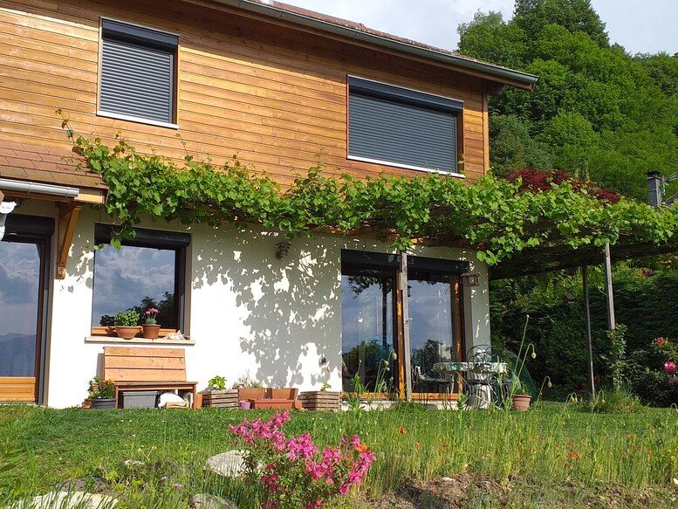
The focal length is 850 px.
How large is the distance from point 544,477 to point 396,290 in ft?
23.3

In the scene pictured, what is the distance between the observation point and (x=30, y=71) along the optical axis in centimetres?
941

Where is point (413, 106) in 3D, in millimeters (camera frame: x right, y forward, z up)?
(1078, 12430, 2152)

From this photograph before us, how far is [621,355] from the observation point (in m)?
11.5

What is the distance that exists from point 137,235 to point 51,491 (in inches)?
239

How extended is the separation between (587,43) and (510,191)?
108ft

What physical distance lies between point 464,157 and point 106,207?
18.6ft

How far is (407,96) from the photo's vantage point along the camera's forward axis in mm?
12222

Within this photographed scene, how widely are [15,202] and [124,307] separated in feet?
6.42

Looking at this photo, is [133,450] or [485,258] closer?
[133,450]

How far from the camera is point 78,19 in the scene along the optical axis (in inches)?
386

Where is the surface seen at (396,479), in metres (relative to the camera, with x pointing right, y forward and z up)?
(0.32, 4.76, -1.26)

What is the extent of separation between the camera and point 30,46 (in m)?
9.46

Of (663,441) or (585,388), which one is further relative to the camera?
(585,388)

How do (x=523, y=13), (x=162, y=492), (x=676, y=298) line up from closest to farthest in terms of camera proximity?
(x=162, y=492)
(x=676, y=298)
(x=523, y=13)

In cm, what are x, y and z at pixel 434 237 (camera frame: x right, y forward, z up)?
(132, 1189, 23)

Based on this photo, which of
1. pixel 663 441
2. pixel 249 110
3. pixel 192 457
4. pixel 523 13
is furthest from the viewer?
pixel 523 13

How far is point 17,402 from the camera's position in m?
8.74

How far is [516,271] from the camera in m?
13.8

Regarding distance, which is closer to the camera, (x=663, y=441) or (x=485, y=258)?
(x=663, y=441)

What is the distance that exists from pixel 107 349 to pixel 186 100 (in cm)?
319

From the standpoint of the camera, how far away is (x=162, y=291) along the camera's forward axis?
10.0 m

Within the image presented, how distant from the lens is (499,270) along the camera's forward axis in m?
13.8
